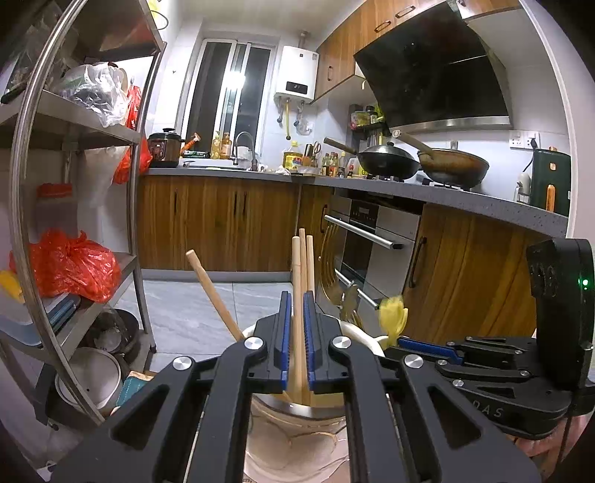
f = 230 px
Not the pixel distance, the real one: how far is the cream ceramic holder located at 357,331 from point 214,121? About 2.22 m.
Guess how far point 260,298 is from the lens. About 1.44 m.
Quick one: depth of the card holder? Card holder not found.
